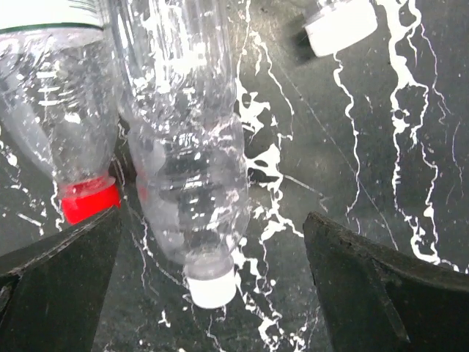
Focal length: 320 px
Compared with the jaws, the bottle located at (45, 65) is off to the left.
Ignoring sideways offset, the bottle located at (45, 65) is ahead of the fingertips along the tool axis by 5.3 cm.
